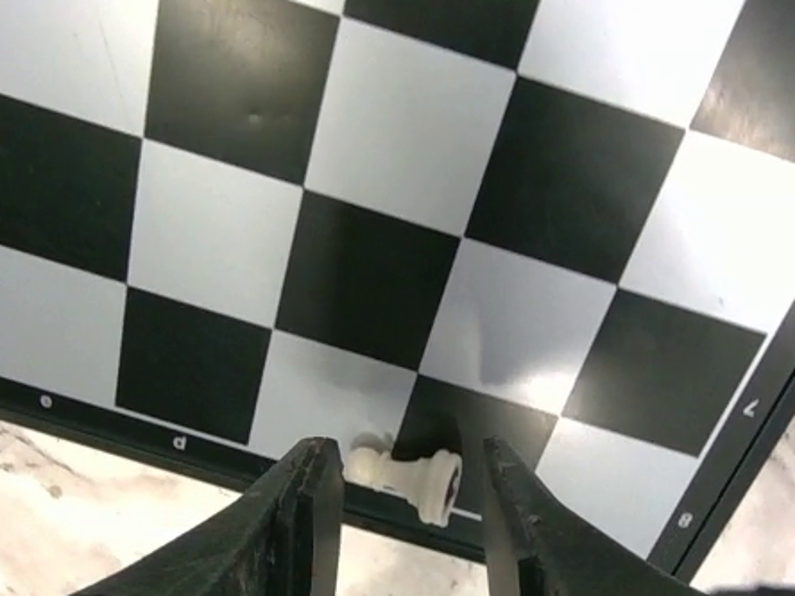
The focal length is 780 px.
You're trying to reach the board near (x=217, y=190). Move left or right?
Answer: Left.
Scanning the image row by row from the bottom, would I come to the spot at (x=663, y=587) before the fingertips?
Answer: Yes.
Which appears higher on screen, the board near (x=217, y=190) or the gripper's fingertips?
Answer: The board near (x=217, y=190).
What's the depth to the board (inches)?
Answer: About 6 inches.
